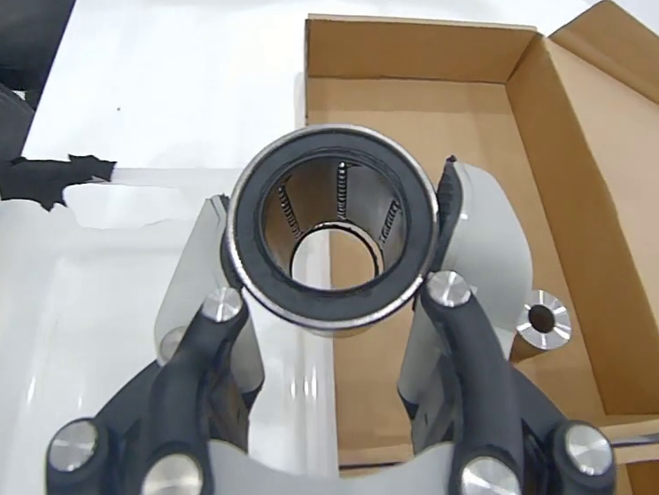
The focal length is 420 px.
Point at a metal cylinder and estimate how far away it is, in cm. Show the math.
Location: (544, 322)
Endpoints: (535, 355), (555, 297)
Size in the image = √((555 - 535)² + (355 - 297)²) = 61 px
Actual size ≈ 4.0 cm
Depth = focal length × actual size / size in the image = 420 × 4.0 / 61 = 27.5 cm
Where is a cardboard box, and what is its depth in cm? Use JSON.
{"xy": [650, 224], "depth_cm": 30.4}
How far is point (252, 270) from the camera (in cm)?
10.2
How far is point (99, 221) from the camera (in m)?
0.268
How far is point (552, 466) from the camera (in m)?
0.066
